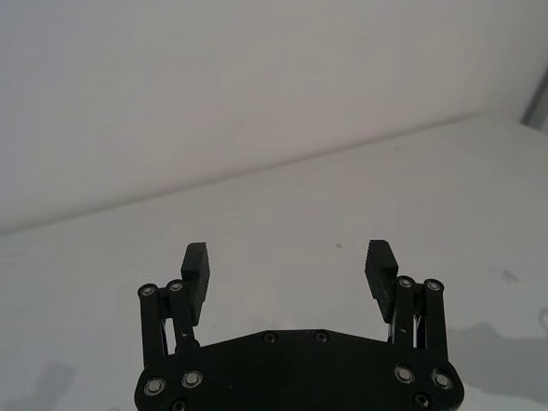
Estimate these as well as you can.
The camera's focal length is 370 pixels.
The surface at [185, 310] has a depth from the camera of 14.6 cm.
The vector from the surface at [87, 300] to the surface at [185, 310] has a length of 25.6 cm.
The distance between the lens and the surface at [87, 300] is 35.1 cm.
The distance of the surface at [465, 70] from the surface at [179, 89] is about 54.0 cm.
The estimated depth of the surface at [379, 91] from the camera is 59.3 cm.
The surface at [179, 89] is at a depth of 42.9 cm.
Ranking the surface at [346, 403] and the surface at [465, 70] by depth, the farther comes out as the surface at [465, 70].
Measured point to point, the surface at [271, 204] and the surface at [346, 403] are 38.2 cm apart.
